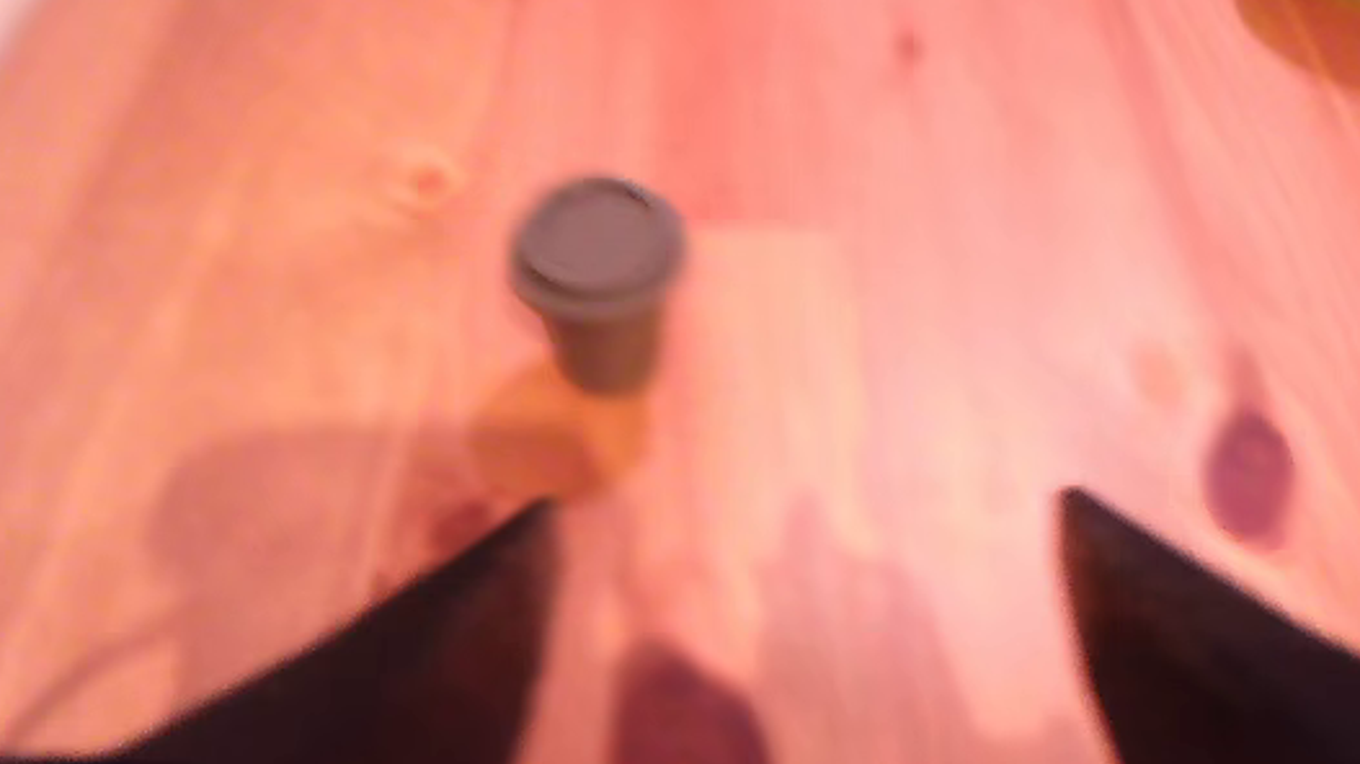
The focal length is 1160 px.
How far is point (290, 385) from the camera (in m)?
0.26
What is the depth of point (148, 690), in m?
0.21
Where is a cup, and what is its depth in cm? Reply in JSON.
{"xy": [602, 246], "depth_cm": 22.6}
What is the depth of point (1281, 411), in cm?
25.2
